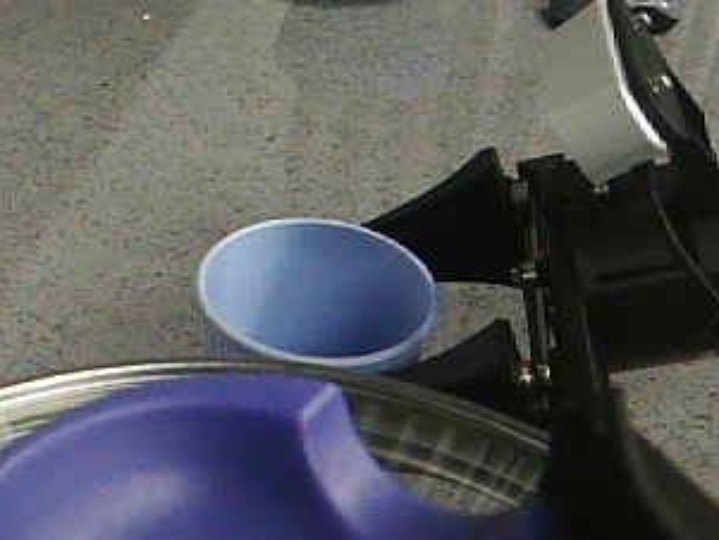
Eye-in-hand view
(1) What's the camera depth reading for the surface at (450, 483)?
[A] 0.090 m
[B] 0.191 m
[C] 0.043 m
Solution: B
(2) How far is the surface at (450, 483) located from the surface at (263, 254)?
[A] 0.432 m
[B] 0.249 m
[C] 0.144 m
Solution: B
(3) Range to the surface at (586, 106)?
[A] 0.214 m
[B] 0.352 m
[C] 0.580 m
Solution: B
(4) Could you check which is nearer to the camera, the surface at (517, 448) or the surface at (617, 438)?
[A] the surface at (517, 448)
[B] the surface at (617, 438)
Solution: B
